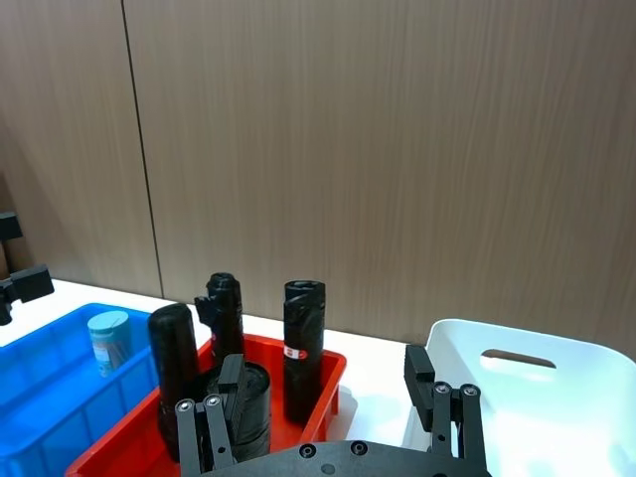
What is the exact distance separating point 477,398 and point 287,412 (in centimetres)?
35.8

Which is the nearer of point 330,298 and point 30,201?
point 330,298

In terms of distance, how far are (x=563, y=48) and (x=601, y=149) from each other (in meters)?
0.125

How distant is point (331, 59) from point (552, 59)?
265 mm

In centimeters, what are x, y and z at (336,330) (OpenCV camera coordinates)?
(3.4, 15.2, 65.2)

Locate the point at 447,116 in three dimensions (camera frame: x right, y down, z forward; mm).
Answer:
(168, -157, 499)

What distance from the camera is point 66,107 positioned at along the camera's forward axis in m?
0.682

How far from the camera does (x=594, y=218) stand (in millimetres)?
478

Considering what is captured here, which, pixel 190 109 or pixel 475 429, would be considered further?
pixel 190 109

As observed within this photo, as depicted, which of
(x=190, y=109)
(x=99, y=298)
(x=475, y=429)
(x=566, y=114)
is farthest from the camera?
(x=99, y=298)

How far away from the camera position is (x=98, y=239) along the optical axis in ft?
2.481

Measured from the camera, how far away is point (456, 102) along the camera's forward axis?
49.1 centimetres

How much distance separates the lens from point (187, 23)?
57.3 centimetres

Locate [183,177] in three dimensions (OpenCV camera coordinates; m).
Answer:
(-0.223, -0.104, 0.656)

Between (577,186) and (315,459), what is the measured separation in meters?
0.504

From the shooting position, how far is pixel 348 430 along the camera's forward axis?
0.447 meters

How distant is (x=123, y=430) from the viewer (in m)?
0.356

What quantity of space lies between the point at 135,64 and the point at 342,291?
49.0 cm

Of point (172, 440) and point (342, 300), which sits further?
point (342, 300)

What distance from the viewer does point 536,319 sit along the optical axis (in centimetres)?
54.0

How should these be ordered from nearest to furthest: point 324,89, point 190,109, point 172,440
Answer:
point 172,440
point 324,89
point 190,109

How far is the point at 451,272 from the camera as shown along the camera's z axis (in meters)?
0.559

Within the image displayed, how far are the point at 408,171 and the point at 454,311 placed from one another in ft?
0.714
